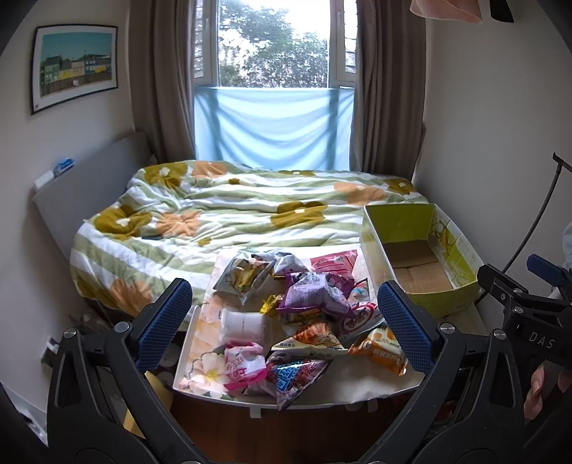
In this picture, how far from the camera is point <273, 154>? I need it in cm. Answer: 164.3 cm.
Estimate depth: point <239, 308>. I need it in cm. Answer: 46.7 cm.
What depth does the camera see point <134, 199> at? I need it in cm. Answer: 96.1 cm.
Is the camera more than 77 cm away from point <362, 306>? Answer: No.
